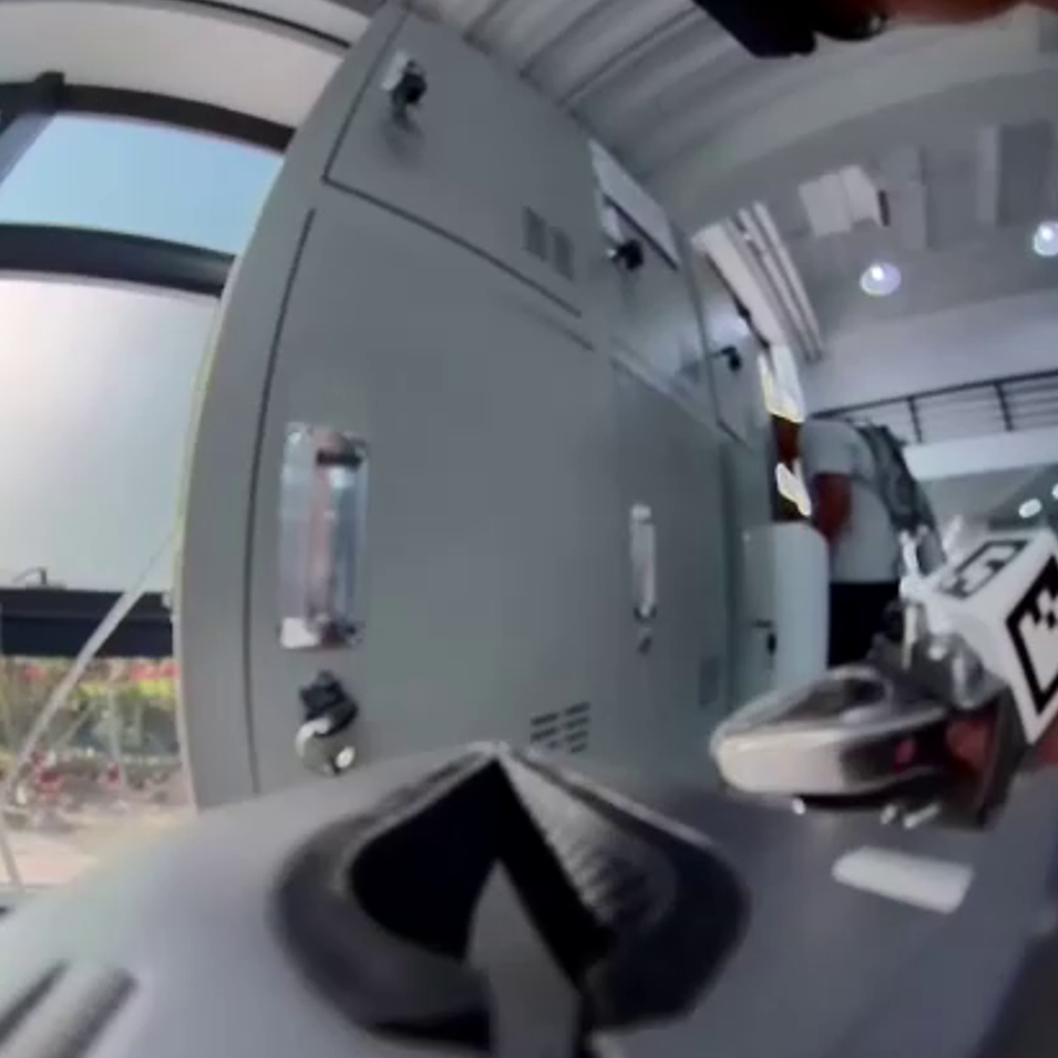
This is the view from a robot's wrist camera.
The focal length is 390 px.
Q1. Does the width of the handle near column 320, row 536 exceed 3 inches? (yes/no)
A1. No

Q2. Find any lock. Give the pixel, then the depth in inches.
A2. column 328, row 714, 6.0 inches

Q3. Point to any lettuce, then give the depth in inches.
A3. Can't see any lettuce

